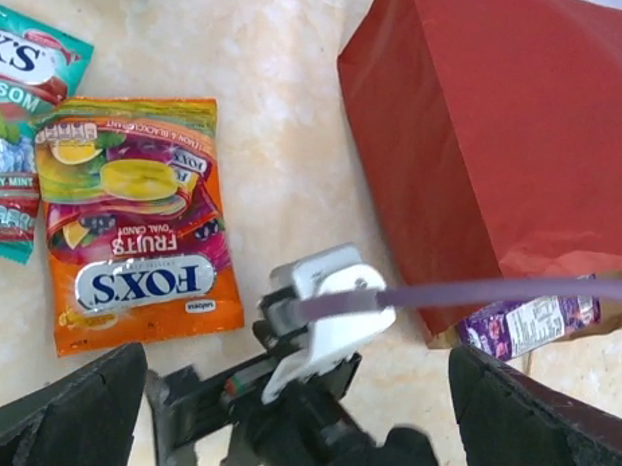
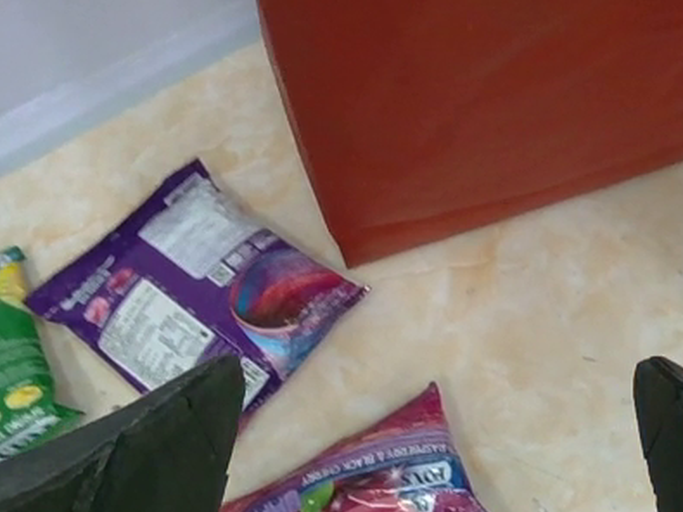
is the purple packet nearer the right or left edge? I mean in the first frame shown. right
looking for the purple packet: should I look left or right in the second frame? left
